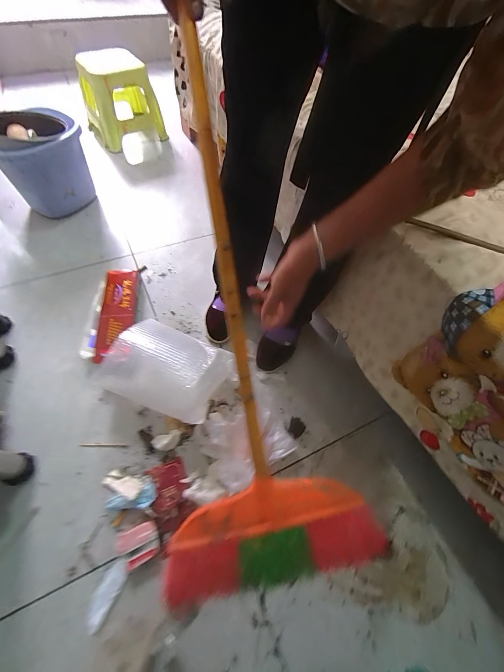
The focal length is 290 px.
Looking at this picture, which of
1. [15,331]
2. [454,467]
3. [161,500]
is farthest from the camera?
[15,331]

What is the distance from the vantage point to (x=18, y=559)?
0.546 metres

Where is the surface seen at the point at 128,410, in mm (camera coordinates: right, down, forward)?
(-302, 182, 697)

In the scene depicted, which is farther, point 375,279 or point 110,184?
point 110,184

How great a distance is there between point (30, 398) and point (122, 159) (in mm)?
1033

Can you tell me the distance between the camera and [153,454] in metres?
0.663

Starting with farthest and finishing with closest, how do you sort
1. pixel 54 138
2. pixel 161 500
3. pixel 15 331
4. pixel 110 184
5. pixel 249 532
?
pixel 110 184, pixel 54 138, pixel 15 331, pixel 161 500, pixel 249 532

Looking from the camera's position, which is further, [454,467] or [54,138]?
[54,138]

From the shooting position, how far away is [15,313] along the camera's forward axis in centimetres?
80.4

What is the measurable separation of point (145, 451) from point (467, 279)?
28.33 inches

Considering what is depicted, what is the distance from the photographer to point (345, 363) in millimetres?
809

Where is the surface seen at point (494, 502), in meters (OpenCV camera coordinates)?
(0.401, 0.275, 0.472)

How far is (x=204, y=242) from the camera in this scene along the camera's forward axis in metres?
0.996

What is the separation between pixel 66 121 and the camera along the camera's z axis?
86.0 cm

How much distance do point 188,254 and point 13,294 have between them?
1.741ft

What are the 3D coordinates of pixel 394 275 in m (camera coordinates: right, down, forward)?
(0.255, -0.108, 0.513)

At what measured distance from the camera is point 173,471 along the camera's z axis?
2.081ft

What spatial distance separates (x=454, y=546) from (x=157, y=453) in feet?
2.202

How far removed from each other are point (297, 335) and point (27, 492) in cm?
71.1

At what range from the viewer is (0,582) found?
526 mm

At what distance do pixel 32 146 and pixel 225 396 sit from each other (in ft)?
2.934

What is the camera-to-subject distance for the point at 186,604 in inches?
16.57

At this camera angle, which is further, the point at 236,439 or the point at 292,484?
the point at 236,439
